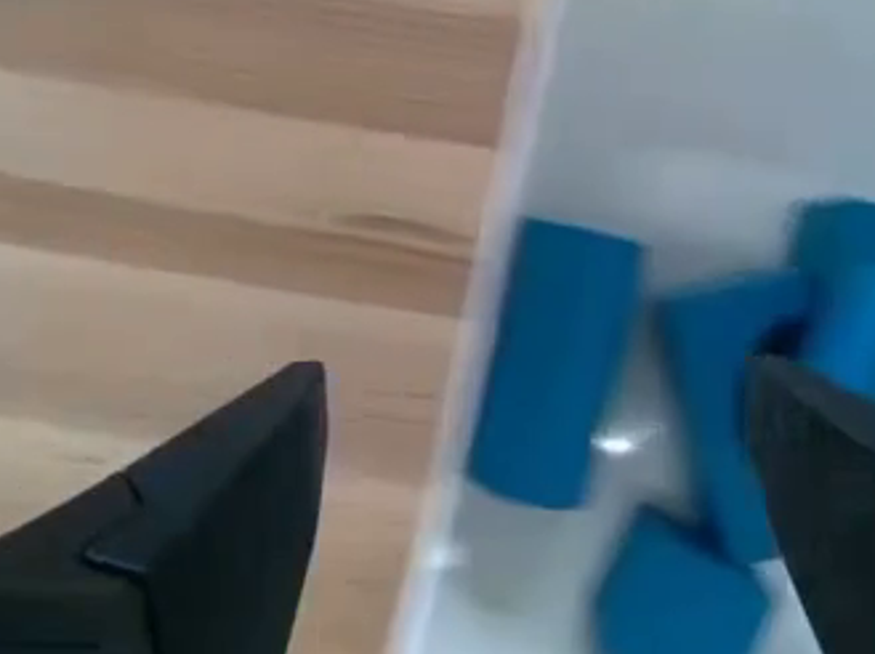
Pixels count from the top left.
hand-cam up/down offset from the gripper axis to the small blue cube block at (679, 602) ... Down: 84 millimeters.
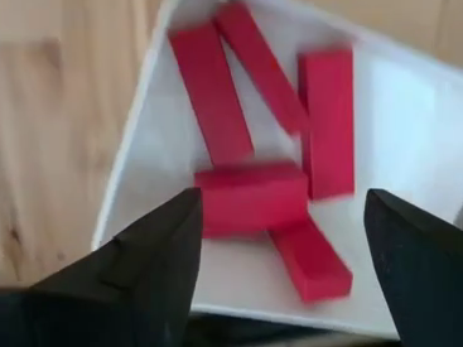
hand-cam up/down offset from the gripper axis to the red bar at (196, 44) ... Up: 29 millimeters.
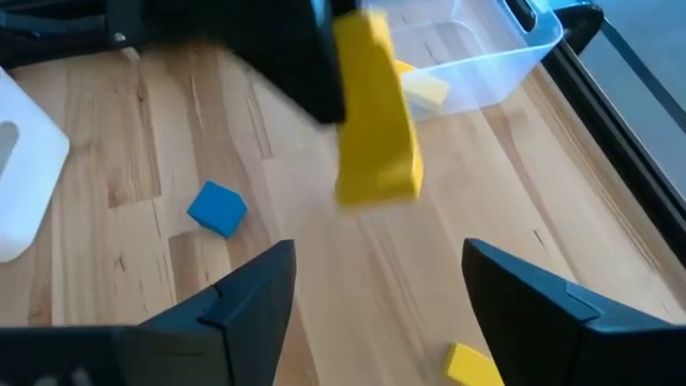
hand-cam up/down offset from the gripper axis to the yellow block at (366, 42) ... Up: 63 millimeters.
